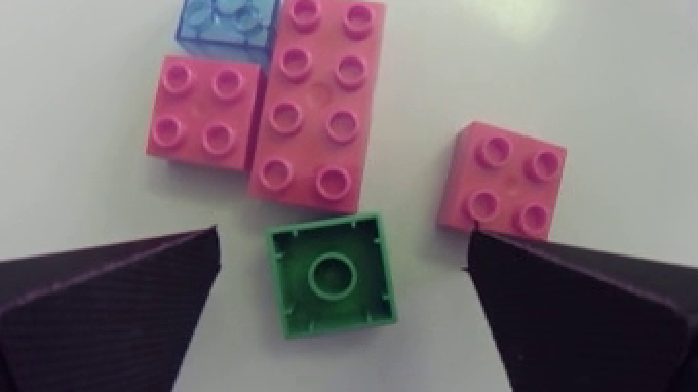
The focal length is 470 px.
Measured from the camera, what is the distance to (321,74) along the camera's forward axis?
130 mm

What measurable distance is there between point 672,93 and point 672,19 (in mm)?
33

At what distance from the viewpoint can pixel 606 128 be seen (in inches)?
5.88

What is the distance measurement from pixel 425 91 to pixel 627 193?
8.4 cm

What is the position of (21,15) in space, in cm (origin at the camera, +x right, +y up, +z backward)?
(-13.9, 7.0, -15.0)

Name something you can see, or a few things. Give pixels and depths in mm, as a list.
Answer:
- small green brick (333,278): 132 mm
- small blue brick (235,1): 132 mm
- long red brick (319,103): 129 mm

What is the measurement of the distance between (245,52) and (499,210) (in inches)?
3.47

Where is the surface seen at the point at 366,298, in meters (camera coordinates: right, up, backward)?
(0.005, -0.029, -0.131)

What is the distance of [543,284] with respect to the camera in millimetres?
87

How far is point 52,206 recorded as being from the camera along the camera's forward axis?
14.9 cm

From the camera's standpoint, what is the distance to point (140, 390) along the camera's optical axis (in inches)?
3.28

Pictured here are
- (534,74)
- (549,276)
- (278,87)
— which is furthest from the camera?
(534,74)

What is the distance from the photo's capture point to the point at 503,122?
0.149 m

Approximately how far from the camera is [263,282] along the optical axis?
0.487 feet

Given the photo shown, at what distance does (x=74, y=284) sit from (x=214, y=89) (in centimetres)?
7.8

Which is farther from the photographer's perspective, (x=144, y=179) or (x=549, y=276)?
(x=144, y=179)

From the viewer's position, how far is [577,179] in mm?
149

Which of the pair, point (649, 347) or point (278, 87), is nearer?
point (649, 347)
